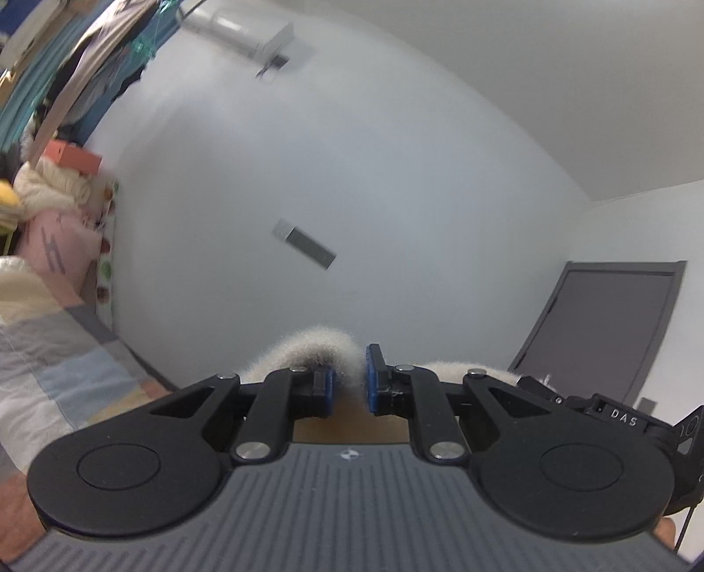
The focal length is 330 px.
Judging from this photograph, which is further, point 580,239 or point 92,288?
point 580,239

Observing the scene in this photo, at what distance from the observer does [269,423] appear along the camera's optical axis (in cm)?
7.1

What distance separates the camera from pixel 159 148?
1.650 metres

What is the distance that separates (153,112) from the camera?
63.96 inches

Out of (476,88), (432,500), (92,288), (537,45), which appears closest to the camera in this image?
(432,500)

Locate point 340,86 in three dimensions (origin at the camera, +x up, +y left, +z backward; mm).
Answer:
(1150, 77, -1773)

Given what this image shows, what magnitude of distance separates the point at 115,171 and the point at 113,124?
0.359 m

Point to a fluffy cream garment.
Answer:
[317,346]

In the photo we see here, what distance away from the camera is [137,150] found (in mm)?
1627

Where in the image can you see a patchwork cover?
(53, 365)

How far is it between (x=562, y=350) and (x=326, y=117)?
195.9 centimetres

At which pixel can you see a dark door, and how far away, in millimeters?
[607, 326], 1374 millimeters

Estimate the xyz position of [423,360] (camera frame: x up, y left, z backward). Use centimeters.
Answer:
(-49.9, -41.1, -185.6)

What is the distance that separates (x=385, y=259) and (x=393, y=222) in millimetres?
215

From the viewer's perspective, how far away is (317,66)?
174.5 cm

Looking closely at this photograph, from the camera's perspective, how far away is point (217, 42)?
1633 millimetres

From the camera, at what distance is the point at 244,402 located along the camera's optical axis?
9.0 cm

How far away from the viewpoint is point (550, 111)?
1572 mm

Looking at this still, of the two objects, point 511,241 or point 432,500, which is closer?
point 432,500

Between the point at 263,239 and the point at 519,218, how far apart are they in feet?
5.241
